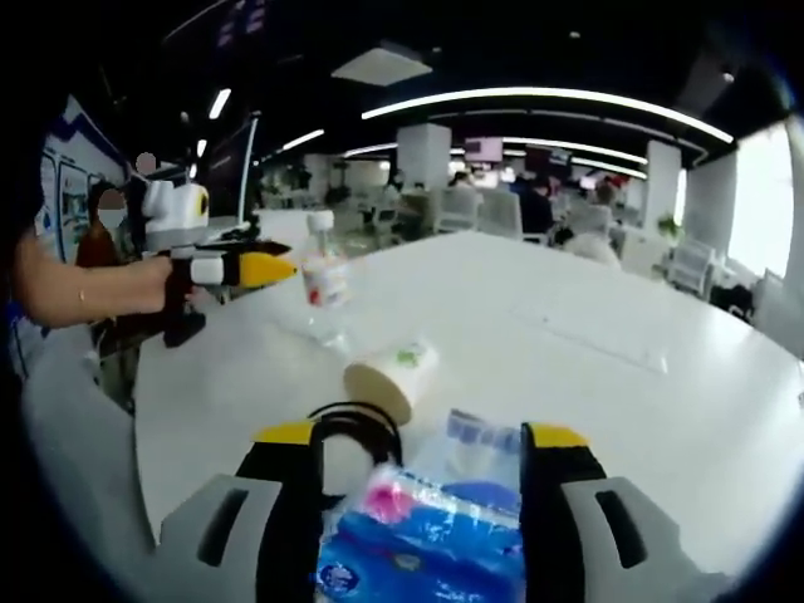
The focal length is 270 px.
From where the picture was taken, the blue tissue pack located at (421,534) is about 4.5 inches away.
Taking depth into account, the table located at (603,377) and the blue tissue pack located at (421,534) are 11.8 inches apart.
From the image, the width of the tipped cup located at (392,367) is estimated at 2.4 inches.
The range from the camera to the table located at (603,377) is 11.1 inches.
